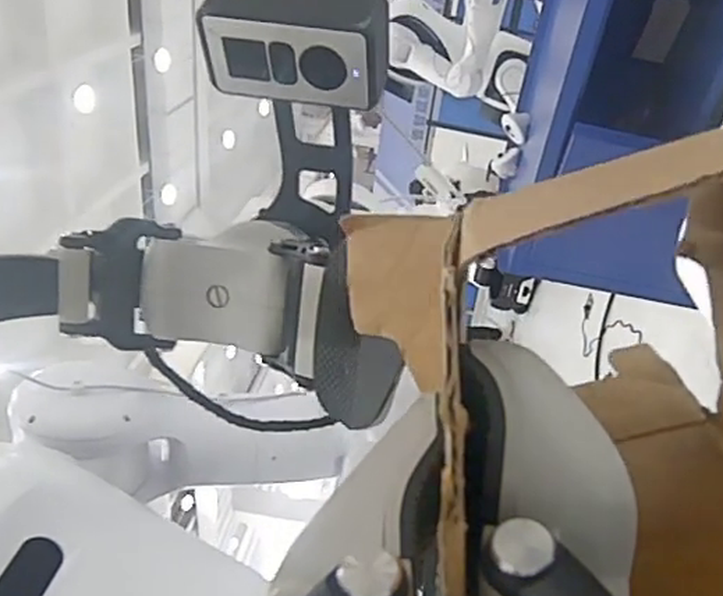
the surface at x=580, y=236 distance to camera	113.9cm
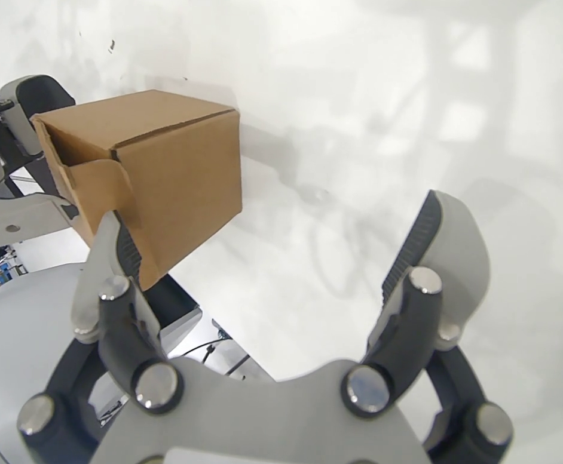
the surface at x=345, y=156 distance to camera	14.4cm
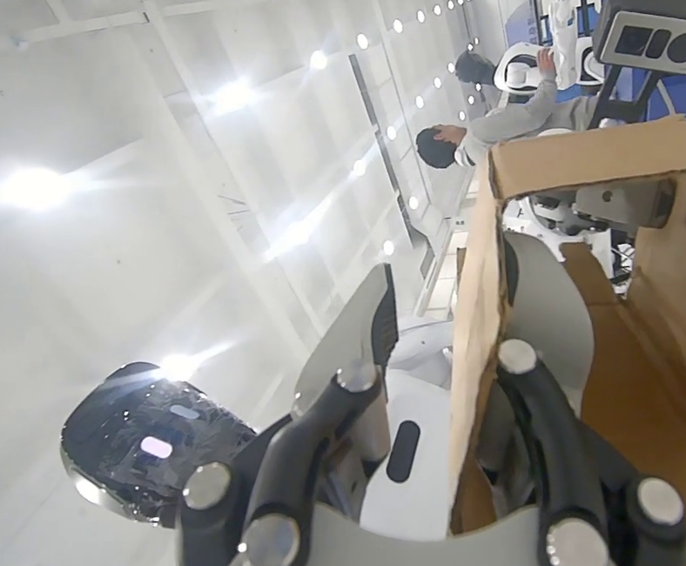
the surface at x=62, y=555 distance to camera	341.7cm
